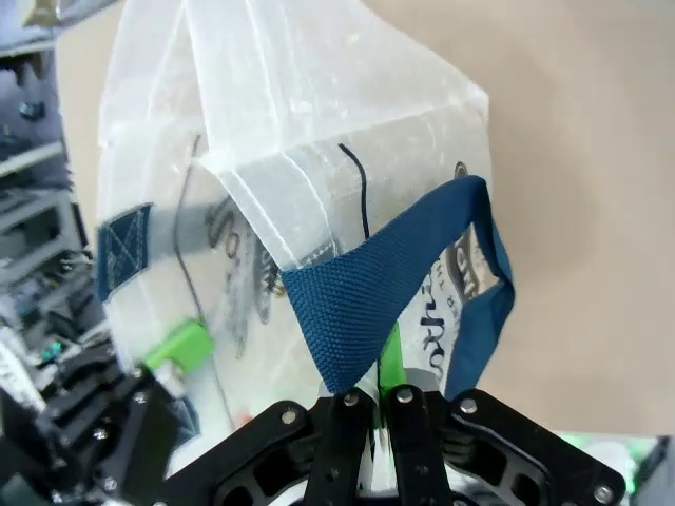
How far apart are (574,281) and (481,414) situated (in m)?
0.321

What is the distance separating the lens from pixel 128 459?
0.134 meters

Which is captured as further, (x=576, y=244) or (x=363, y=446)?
(x=576, y=244)

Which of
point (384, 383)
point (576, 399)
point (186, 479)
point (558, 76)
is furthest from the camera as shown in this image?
point (576, 399)

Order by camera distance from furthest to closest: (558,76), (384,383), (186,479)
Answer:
(558,76) > (384,383) > (186,479)

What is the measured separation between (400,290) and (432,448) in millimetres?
54

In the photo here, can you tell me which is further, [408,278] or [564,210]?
[564,210]

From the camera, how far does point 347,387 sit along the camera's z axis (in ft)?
0.362

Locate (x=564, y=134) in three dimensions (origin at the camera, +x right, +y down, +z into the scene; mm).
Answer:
(204, -116, 299)

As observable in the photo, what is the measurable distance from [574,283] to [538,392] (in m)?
0.146

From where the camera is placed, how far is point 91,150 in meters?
0.482

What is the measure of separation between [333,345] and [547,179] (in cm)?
30.7

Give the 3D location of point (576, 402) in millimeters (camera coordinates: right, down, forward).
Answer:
(286, 174, 387)

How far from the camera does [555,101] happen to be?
0.292 metres

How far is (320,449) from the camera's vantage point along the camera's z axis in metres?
0.090

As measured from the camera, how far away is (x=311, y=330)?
10.5cm

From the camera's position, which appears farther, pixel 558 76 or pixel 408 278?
pixel 558 76

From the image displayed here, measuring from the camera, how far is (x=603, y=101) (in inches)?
10.82

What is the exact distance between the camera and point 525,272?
0.358 m

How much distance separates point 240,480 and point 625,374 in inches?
18.09

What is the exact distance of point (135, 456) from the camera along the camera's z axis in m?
0.139

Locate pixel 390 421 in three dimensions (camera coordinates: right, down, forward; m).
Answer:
(0.013, 0.044, 0.098)

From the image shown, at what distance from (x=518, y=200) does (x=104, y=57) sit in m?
0.564
